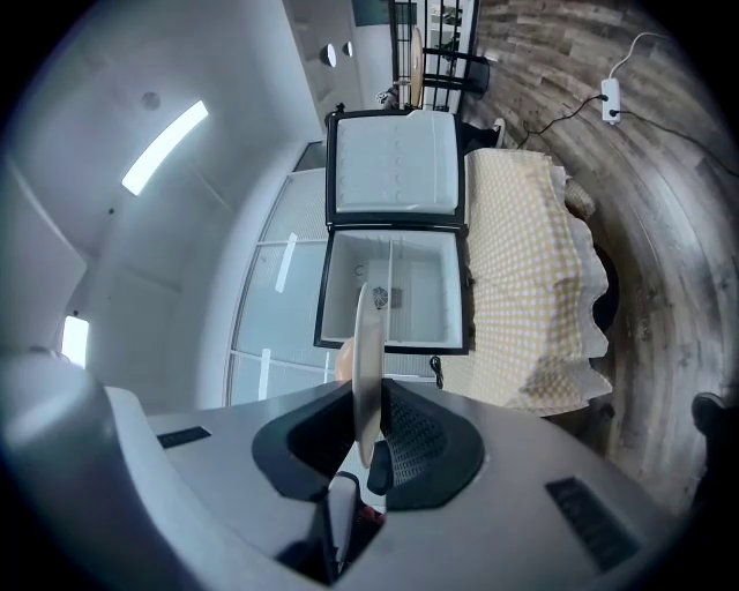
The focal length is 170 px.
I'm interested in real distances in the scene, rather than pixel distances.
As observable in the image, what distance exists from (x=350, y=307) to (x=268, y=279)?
117.4 centimetres

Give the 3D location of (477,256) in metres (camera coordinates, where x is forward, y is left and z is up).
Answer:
(0.479, -0.327, 0.117)

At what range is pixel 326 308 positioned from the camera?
0.538m

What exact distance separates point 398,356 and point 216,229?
246.5 centimetres

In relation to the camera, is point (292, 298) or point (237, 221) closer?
point (292, 298)

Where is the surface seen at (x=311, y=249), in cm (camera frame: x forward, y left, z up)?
(155.1, 54.9, 42.2)

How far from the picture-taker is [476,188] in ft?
1.482

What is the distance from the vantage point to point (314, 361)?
124.7 cm

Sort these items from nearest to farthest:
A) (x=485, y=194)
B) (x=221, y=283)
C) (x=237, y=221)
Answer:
(x=485, y=194), (x=221, y=283), (x=237, y=221)

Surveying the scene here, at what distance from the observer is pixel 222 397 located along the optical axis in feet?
3.839

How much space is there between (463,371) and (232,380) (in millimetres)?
1777

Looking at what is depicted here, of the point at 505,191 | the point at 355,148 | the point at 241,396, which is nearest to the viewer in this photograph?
the point at 505,191

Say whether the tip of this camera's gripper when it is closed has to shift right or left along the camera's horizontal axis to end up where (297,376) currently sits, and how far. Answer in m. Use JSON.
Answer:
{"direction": "left", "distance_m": 0.555}

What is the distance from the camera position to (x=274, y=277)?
1501 mm

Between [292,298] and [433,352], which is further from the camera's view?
[292,298]

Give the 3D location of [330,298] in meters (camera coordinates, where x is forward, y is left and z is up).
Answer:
(0.570, 0.131, -0.011)

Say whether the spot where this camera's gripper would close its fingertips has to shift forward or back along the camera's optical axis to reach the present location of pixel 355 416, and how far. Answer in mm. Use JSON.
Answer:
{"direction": "back", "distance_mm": 22}

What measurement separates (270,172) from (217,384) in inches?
106.08

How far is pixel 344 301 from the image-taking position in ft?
2.234

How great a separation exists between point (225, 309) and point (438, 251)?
1.890 meters

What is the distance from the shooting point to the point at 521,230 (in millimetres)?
282

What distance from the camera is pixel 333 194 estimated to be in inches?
20.77

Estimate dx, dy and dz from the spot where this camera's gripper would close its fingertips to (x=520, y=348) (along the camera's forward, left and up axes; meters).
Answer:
(0.173, -0.307, -0.053)

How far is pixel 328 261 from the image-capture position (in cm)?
57.1

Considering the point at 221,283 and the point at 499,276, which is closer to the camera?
the point at 499,276

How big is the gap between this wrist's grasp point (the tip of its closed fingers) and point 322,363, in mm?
1272

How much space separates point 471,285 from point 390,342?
314mm
